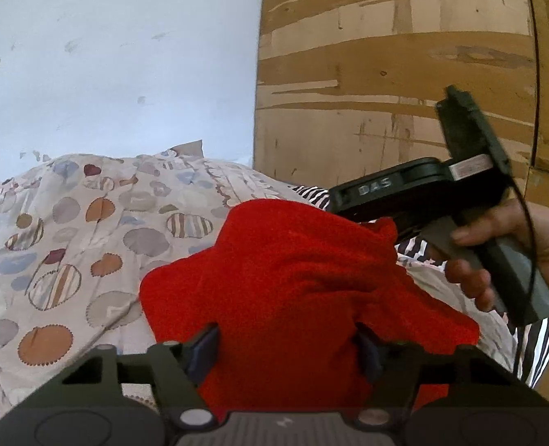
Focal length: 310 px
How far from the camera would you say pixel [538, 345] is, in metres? It's about 0.265m away.
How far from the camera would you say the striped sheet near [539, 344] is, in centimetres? About 26.5cm from the camera.
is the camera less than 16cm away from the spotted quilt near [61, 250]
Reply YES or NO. NO
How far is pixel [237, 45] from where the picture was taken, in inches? It's 55.3in away.
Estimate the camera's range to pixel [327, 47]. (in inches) That's 41.2in.
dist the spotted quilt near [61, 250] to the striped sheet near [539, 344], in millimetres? Looks like 690mm.
